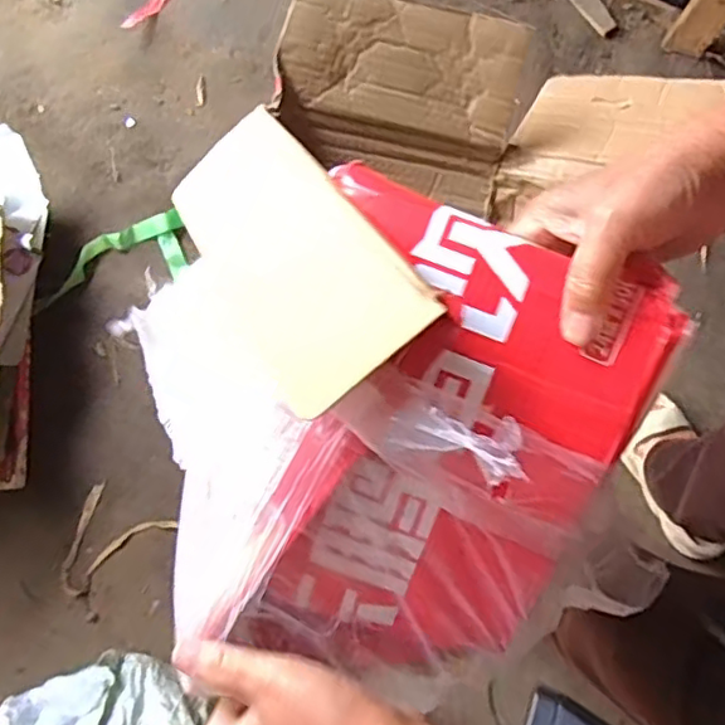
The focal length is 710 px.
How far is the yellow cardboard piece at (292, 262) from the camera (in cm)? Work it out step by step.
Endpoints: (195, 165), (378, 369)
Physical size ≈ 16.0 cm
Size in the image = √((378 − 195)² + (369 − 165)²) = 274 px
Depth = focal length × physical size ÷ size in the image = 710 × 16.0 ÷ 274 = 41.5 cm
